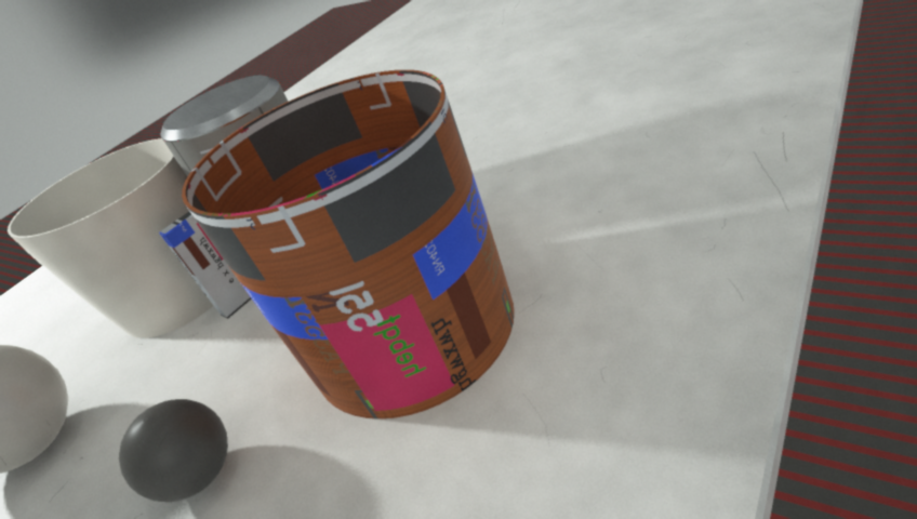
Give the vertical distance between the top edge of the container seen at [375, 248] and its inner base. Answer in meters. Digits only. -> 0.113
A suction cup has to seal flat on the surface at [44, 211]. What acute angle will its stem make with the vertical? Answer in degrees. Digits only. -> 88
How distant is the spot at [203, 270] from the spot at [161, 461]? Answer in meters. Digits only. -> 0.136
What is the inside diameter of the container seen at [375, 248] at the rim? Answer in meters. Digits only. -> 0.109
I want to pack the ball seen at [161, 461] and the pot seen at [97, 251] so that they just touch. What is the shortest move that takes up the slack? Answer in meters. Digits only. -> 0.107
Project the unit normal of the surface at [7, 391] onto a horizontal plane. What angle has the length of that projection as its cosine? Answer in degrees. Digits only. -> 27
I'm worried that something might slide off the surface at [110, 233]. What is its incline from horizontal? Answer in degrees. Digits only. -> 87
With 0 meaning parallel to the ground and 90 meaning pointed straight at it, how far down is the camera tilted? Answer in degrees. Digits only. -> 35
